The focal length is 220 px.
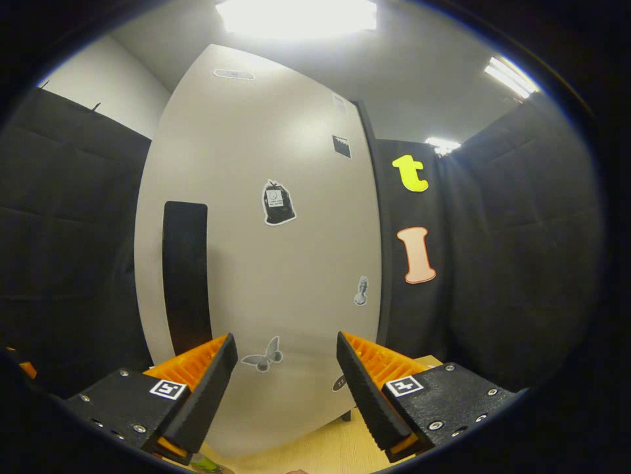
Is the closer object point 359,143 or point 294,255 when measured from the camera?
point 294,255

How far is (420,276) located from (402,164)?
72.8 centimetres

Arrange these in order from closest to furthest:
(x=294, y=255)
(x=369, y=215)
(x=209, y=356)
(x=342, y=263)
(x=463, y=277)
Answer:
(x=209, y=356)
(x=294, y=255)
(x=342, y=263)
(x=369, y=215)
(x=463, y=277)

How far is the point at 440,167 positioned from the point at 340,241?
126.1 centimetres

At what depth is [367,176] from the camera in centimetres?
35.6

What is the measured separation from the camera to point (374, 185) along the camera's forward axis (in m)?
0.37

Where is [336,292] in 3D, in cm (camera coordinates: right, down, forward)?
(2.8, 8.0, 26.1)

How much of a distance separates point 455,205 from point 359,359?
3.869 ft

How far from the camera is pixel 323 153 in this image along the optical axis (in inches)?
10.88

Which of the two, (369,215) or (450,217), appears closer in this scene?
(369,215)

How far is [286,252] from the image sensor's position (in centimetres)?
21.2

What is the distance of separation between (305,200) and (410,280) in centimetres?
87.3

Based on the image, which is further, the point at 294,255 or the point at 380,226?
the point at 380,226

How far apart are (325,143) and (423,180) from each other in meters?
1.05

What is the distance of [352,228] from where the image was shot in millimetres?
301

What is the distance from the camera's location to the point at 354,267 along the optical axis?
0.29m

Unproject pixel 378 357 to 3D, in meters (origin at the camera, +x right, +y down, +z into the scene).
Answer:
(0.041, 0.081, 0.105)

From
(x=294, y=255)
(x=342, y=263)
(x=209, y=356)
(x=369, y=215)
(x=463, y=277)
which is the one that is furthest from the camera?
(x=463, y=277)

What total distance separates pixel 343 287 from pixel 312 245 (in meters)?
0.08

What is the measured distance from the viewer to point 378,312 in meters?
0.34

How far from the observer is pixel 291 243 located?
0.22m

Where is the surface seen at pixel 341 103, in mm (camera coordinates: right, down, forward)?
(66, -315, 355)

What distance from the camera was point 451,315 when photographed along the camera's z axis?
83.0 centimetres
